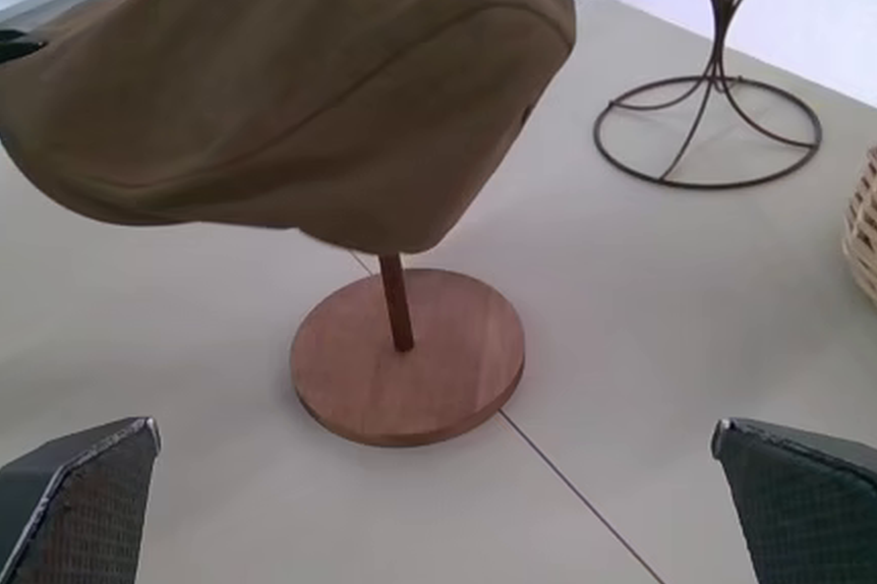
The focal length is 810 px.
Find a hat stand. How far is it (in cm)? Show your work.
Pixel: (405, 369)
Edge pixels: (301, 329), (515, 387)
Apparent size = sqrt((515 - 301)^2 + (387 - 329)^2) = 222 px
Real size: about 13.9 cm
Depth = focal length * real size / apparent size = 810 * 13.9 / 222 = 50.7 cm
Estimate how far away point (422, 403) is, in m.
0.46
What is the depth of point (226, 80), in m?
0.30
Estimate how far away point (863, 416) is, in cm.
41.4
